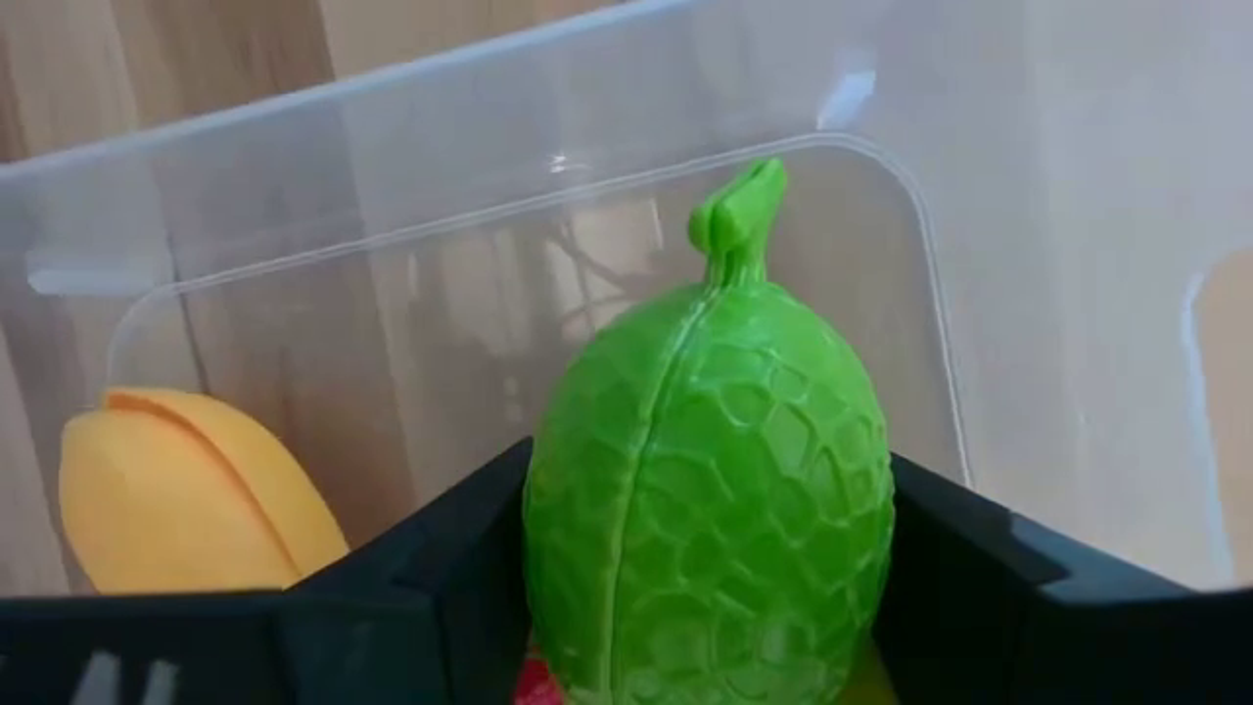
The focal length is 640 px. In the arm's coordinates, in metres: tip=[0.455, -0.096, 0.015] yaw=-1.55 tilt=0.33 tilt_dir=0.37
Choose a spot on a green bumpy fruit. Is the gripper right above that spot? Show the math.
Green bumpy fruit: at (709, 519)
Spot straight below the gripper: (693, 463)
Gap right in the picture ≈ 0.003 m
Gap up in the picture ≈ 0.003 m
Picture right, in the arm's axes = (cos(yaw), sin(yaw)) = (cos(-1.55), sin(-1.55)) = (0.021, -1.000)
Picture up, in the arm's axes = (-sin(yaw), cos(yaw)) = (1.000, 0.021)
Move = gap right × picture right + gap up × picture up = 0.003 × (0.021, -1.000) + 0.003 × (1.000, 0.021) = (0.003, -0.003) m
Target = tip + move = (0.455, -0.096) + (0.003, -0.003) = (0.458, -0.099) m
Distance to move = √(0.003² + (-0.003)²) = 0.004 m
Lined up (within 0.02 m)? 0.004 < 0.02, so yes
